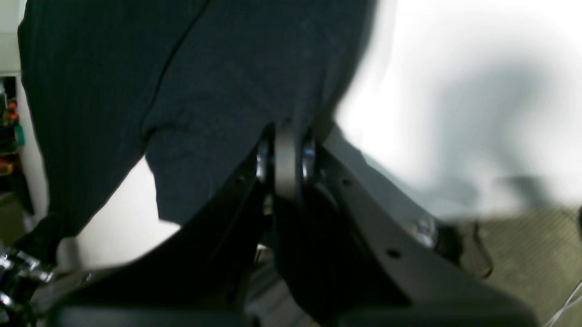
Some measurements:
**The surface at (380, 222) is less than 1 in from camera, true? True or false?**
False.

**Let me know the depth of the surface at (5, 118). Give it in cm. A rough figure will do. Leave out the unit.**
62

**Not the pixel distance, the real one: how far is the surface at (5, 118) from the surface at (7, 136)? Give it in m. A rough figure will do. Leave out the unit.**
0.06

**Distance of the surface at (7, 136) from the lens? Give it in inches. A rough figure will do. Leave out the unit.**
26

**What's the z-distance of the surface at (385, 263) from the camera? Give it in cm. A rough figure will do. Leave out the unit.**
5

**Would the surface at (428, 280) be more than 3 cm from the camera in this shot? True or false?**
True.

